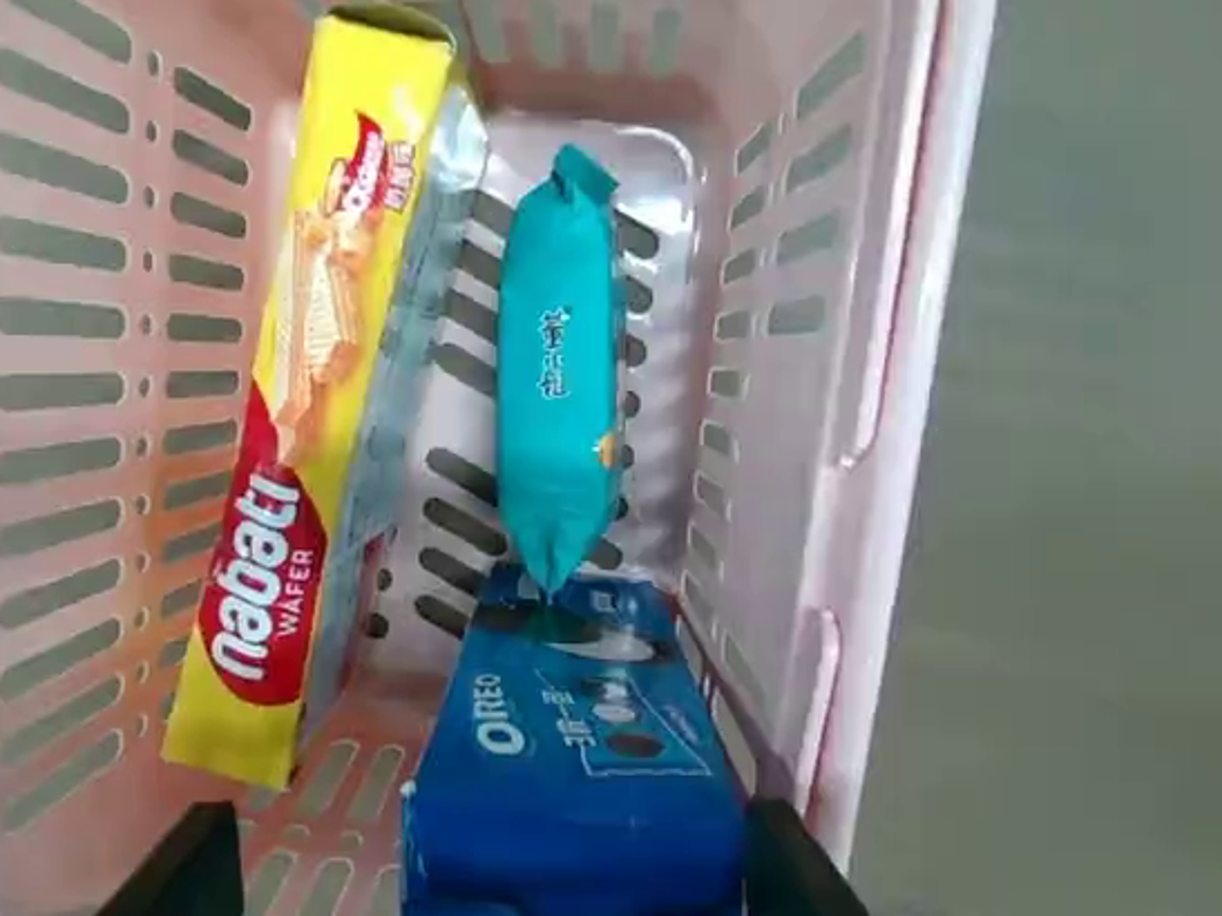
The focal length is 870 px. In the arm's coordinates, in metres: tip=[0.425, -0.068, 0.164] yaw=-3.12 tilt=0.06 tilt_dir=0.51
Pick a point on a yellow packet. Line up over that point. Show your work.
Yellow packet: at (325, 485)
Going straight down, the gripper lands at: (500, 805)
Gap right in the picture ≈ -0.051 m
Gap up in the picture ≈ 0.049 m
Picture right, in the arm's axes = (cos(yaw), sin(yaw)) = (cos(-3.12), sin(-3.12)) = (-1.000, -0.022)
Picture up, in the arm's axes = (-sin(yaw), cos(yaw)) = (0.022, -1.000)
Move = gap right * picture right + gap up * picture up = -0.051 * (-1.000, -0.022) + 0.049 * (0.022, -1.000) = (0.052, -0.048) m
Goal = tip + move = (0.425, -0.068) + (0.052, -0.048) = (0.477, -0.116) m
Length of the move = sqrt(0.052^2 + (-0.048)^2) = 0.071 m
Already lined up (within 0.02 m)? 0.071 >= 0.02, so no
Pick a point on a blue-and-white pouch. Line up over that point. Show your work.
Blue-and-white pouch: at (579, 798)
Going straight down, the gripper lands at: (500, 805)
Gap right in the picture ≈ 0.014 m
Gap up in the picture ≈ 0.006 m
Picture right, in the arm's axes = (cos(yaw), sin(yaw)) = (cos(-3.12), sin(-3.12)) = (-1.000, -0.022)
Picture up, in the arm's axes = (-sin(yaw), cos(yaw)) = (0.022, -1.000)
Move = gap right * picture right + gap up * picture up = 0.014 * (-1.000, -0.022) + 0.006 * (0.022, -1.000) = (-0.014, -0.006) m
Goal = tip + move = (0.425, -0.068) + (-0.014, -0.006) = (0.411, -0.074) m
Length of the move = sqrt((-0.014)^2 + (-0.006)^2) = 0.015 m
Already lined up (within 0.02 m)? 0.015 < 0.02, so yes
